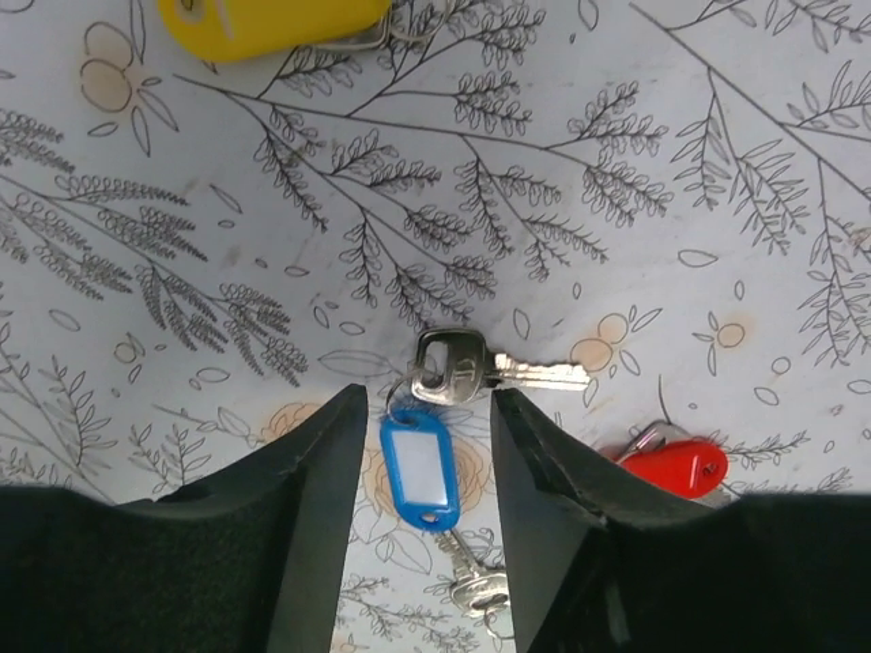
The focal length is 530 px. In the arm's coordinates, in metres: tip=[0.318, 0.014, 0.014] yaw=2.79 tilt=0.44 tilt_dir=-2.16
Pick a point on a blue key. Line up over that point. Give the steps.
Blue key: at (415, 438)
Spot straight below the gripper: (423, 389)
Offset right in the picture ~ -0.002 m
Offset up in the picture ~ -0.015 m
Picture right, in the arm's axes = (cos(yaw), sin(yaw)) = (cos(2.79), sin(2.79)) = (-0.939, 0.344)
Picture up, in the arm's axes = (-sin(yaw), cos(yaw)) = (-0.344, -0.939)
Move = offset right * picture right + offset up * picture up = -0.002 * (-0.939, 0.344) + (-0.015) * (-0.344, -0.939) = (0.007, 0.013) m
Goal = tip + move = (0.318, 0.014) + (0.007, 0.013) = (0.325, 0.027) m
Distance to move = sqrt(0.007**2 + 0.013**2) = 0.015 m
Lined up to begin with (within 0.02 m)? 0.015 < 0.02, so yes
